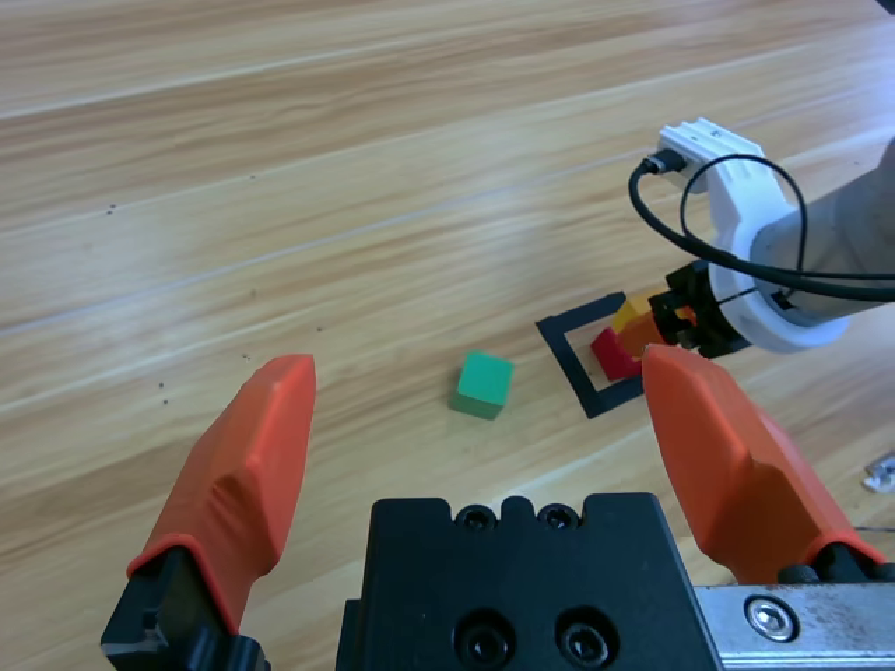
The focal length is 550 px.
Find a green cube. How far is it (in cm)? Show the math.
Location: (484, 385)
Endpoints: (473, 416), (493, 355)
Apparent size = sqrt((493 - 473)**2 + (416 - 355)**2) = 64 px
Actual size ~ 5.5 cm
Depth = focal length * actual size / apparent size = 550 * 5.5 / 64 = 47.3 cm
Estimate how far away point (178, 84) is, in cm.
59.4
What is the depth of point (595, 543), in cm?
7.5
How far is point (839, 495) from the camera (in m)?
0.487
